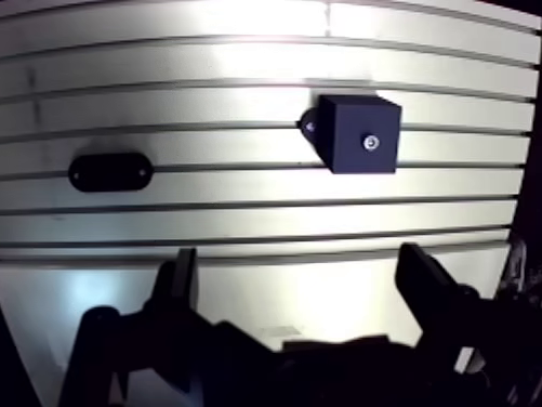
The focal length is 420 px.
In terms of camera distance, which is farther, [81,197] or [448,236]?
[448,236]

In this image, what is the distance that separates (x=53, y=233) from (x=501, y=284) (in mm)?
705

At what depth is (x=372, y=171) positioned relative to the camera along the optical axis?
0.440 metres

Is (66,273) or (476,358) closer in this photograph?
(66,273)

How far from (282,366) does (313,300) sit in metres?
0.499

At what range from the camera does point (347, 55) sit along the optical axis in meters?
0.454

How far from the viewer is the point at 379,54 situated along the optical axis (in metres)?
0.458

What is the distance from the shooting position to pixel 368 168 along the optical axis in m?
0.437

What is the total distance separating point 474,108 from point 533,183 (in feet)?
5.195

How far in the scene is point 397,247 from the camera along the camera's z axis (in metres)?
0.571

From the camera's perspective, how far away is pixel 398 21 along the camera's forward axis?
443 mm

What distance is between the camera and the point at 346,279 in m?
0.567

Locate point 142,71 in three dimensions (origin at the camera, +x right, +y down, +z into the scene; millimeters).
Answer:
(-141, -147, 430)

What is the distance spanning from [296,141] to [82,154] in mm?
257

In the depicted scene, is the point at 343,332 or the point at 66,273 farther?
the point at 343,332

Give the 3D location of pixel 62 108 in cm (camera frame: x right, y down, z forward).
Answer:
(-24.1, -11.2, 43.2)

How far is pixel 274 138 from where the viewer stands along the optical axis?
1.590ft

